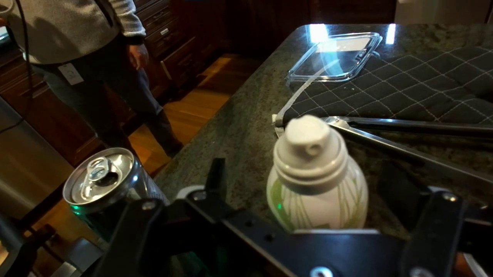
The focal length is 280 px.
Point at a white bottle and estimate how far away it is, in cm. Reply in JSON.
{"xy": [317, 187], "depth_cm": 12.6}
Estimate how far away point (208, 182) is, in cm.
13.0
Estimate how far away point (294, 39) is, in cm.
64.1
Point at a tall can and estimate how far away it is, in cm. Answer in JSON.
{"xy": [108, 182], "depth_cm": 20.7}
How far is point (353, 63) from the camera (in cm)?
48.1
